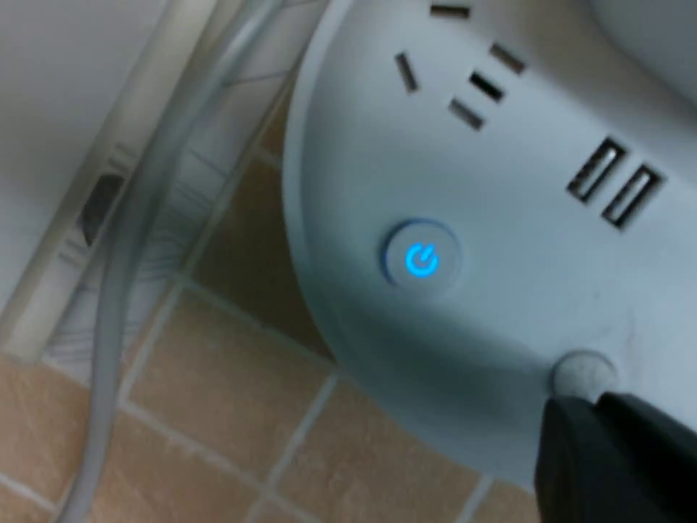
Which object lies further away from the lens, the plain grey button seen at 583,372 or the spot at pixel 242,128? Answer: the spot at pixel 242,128
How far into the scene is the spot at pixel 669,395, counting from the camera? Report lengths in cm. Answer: 13.3 centimeters
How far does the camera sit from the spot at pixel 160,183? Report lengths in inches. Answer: 6.4 inches
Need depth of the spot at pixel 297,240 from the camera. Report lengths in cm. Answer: 13.9 centimeters
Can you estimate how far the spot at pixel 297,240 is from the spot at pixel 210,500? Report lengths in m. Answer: 0.087 meters
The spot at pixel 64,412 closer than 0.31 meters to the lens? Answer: yes
